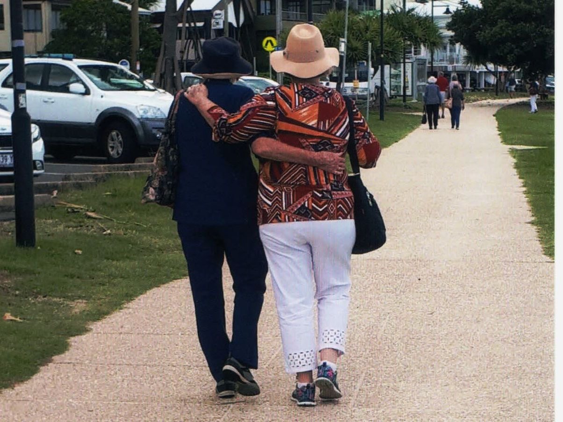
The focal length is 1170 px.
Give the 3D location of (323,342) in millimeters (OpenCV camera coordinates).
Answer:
(199, 620, 5488)

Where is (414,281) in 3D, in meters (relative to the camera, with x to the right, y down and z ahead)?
(1.03, 0.54, 9.05)

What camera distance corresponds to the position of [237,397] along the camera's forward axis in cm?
565

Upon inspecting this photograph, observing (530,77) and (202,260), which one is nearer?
(202,260)

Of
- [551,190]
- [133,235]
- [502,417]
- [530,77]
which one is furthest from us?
[530,77]

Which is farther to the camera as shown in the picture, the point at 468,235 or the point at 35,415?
the point at 468,235

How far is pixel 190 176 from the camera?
219 inches

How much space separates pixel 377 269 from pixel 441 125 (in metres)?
27.4

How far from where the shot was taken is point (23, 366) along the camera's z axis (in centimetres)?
619

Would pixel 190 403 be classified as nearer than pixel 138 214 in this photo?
Yes

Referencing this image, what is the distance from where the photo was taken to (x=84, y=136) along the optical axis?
56.6 feet

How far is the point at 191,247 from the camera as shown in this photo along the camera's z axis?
559 cm

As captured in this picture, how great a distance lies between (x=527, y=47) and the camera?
2186 inches

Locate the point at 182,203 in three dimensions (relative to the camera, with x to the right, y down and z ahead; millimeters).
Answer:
(-476, -38, 5594)

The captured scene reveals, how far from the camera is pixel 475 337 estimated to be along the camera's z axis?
6.95 m

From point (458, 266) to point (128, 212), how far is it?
14.1ft

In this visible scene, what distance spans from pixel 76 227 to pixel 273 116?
654 cm

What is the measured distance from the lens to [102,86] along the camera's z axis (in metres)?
17.6

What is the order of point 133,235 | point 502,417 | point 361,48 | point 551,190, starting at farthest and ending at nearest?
1. point 361,48
2. point 551,190
3. point 133,235
4. point 502,417

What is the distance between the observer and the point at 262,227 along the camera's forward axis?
17.8 feet

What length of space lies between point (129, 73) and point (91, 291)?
33.2 feet

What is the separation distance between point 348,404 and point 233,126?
1422 millimetres

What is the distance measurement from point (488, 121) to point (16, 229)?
3157 cm
